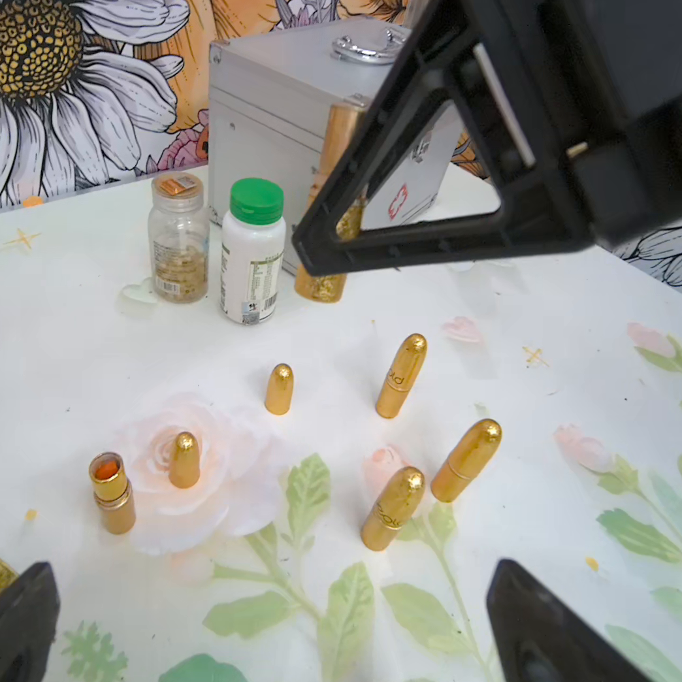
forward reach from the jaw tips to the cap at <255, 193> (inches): 10.8
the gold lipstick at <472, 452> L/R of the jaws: right
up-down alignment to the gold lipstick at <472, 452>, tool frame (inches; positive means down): 3.4
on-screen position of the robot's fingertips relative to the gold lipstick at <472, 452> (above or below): below
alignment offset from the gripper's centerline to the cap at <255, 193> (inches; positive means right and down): -0.7, -1.2
